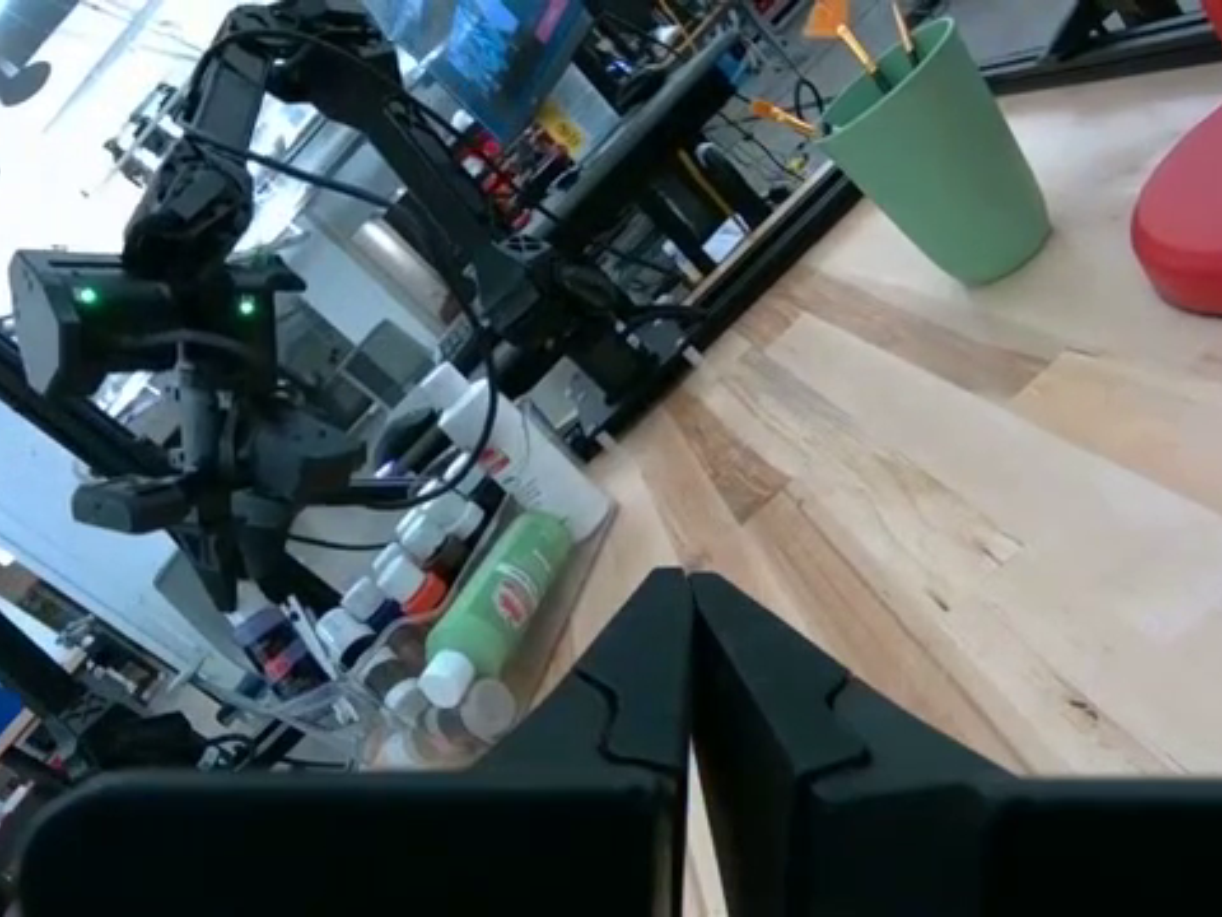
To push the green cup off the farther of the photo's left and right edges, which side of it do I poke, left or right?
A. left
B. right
B.
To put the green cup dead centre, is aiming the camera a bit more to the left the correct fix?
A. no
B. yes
A.
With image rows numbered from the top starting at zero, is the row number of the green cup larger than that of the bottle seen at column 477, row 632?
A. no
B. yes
A.
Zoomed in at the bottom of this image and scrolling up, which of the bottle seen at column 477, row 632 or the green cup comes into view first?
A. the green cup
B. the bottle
B.
